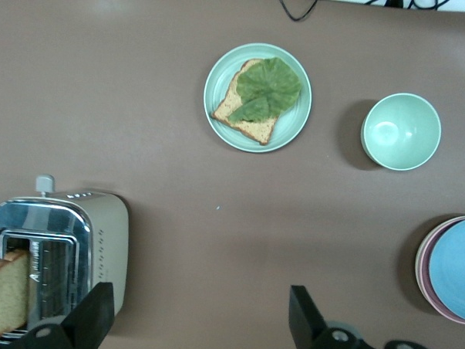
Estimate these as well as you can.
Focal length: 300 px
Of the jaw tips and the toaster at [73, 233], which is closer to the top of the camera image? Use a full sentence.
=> The toaster at [73, 233] is closer to the top edge than the jaw tips.
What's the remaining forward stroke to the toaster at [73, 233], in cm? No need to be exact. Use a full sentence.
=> The approach depth from the fingertips to the toaster at [73, 233] is about 25 centimeters.
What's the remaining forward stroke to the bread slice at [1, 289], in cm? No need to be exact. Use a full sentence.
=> The approach depth from the fingertips to the bread slice at [1, 289] is about 22 centimeters.
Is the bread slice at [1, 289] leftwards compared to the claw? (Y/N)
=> Y
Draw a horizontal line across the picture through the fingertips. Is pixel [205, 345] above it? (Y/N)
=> N.
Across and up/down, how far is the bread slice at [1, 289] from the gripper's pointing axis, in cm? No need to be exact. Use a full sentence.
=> It's 28 centimeters to the left and 9 centimeters down in the gripper's frame.
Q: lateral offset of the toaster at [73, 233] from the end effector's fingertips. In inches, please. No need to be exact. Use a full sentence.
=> The left/right gap between the gripper fingers and the toaster at [73, 233] measures 8 inches to the left.
